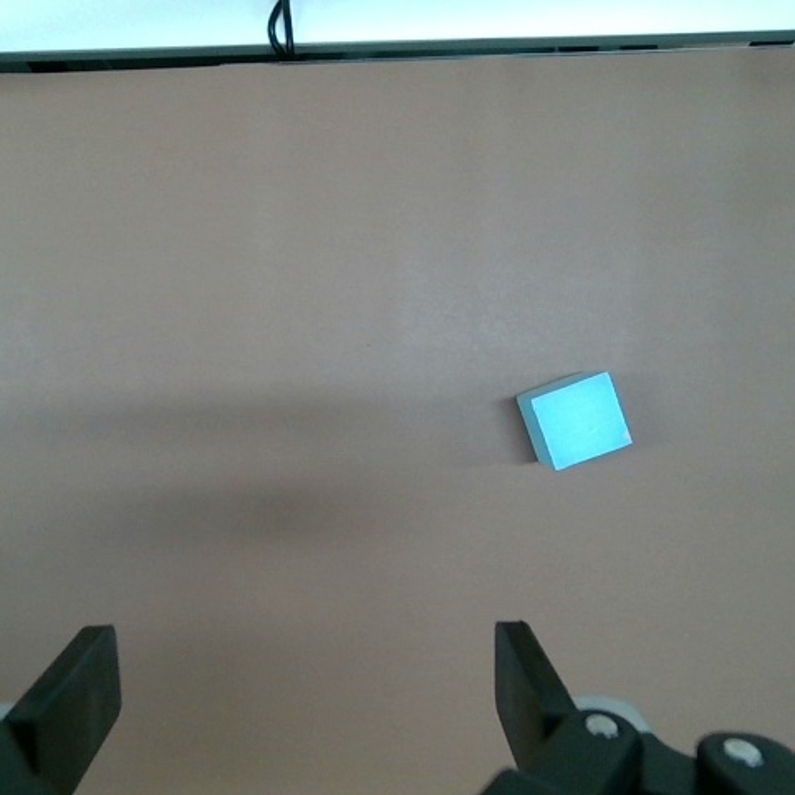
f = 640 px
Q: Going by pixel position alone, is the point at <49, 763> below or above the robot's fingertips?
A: below
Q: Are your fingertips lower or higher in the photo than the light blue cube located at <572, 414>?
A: lower
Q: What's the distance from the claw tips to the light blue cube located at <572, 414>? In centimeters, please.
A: 37.0
